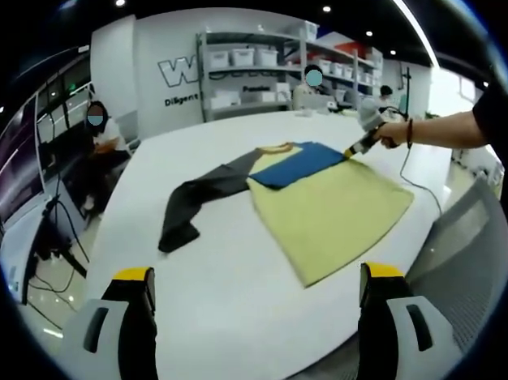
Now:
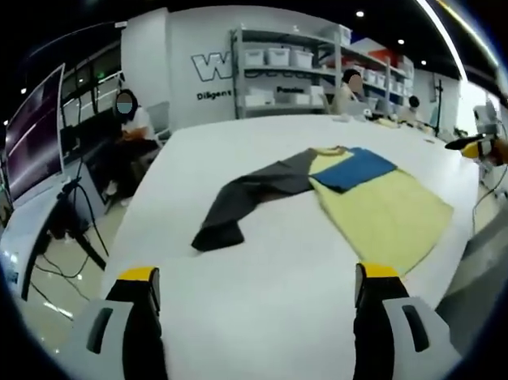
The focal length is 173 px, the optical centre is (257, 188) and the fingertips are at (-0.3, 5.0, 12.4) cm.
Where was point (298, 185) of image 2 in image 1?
[235, 186]
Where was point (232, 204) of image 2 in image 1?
[181, 207]
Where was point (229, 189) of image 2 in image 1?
[177, 193]
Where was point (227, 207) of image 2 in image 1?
[178, 209]
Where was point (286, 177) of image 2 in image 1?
[227, 178]
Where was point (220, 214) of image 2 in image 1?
[174, 217]
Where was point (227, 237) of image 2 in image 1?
[189, 234]
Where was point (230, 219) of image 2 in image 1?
[183, 220]
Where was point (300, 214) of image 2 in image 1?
[237, 212]
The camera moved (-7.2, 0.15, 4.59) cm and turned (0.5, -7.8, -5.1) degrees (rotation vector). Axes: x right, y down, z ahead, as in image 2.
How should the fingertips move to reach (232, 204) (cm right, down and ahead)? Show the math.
Same point in image 1: (181, 207)
Lens distortion: too large to triangulate
Depth ≈ 30.0 cm
Right of the camera = (x − centre x) × depth / focal length = (232 − 257) × 30.0 / 173 = -4.3 cm
Down from the camera = (y − centre y) × depth / focal length = (204 − 188) × 30.0 / 173 = 2.8 cm
Offset = (right, down, depth) − fingertips = (-4.3, 2.8, 30.0) − (-0.3, 5.0, 12.4) = (-4.0, -2.2, 17.6) cm
Is that point where the fingertips would close? no
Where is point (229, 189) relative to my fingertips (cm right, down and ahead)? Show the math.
Same point in image 1: (177, 193)
Lens distortion: too large to triangulate
Depth ≈ 32.8 cm
Right of the camera = (x − centre x) × depth / focal length = (229 − 257) × 32.8 / 173 = -5.3 cm
Down from the camera = (y − centre y) × depth / focal length = (189 − 188) × 32.8 / 173 = 0.2 cm
Offset = (right, down, depth) − fingertips = (-5.3, 0.2, 32.8) − (-0.3, 5.0, 12.4) = (-5.0, -4.8, 20.4) cm
Is that point where the fingertips would close? no
